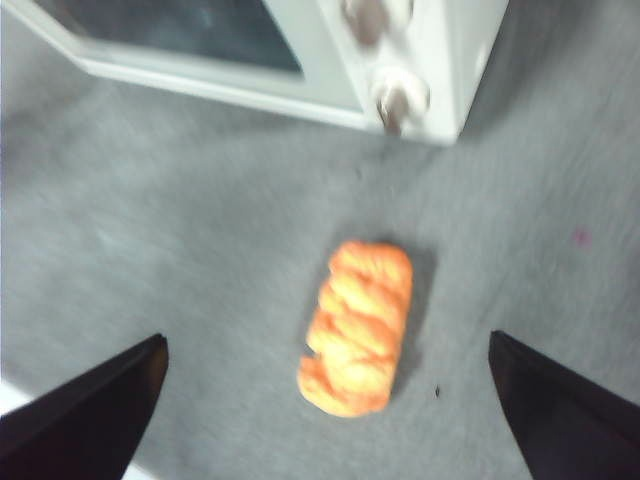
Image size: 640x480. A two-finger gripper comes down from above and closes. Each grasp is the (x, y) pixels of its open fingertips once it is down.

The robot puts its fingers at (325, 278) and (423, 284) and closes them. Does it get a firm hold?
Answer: Yes

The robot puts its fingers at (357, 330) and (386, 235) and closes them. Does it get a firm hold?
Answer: No

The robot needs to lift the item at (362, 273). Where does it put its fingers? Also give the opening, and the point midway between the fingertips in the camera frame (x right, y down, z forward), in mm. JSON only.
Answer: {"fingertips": [[308, 314], [422, 343]], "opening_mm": 79, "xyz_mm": [23, 60, 299]}

